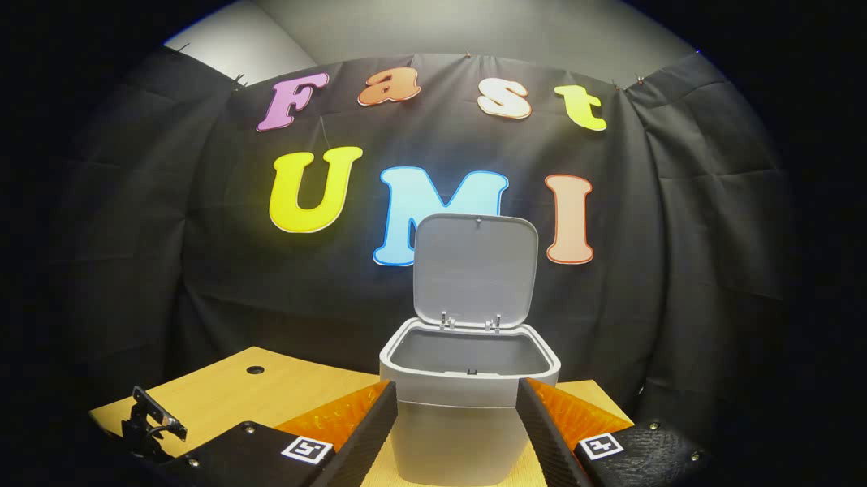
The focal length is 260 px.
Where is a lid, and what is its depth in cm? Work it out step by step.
Location: (476, 252)
Endpoints: (413, 267), (534, 274)
Apparent span = sqrt((534 - 413)**2 + (274 - 267)**2) = 121 px
True span ~ 20.6 cm
Distance = focal length * true span / apparent span = 260 * 20.6 / 121 = 44.3 cm
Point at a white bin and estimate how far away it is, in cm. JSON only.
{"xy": [462, 350], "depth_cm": 44.2}
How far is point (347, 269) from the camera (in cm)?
66.2
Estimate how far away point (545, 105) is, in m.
0.700
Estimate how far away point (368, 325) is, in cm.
67.5
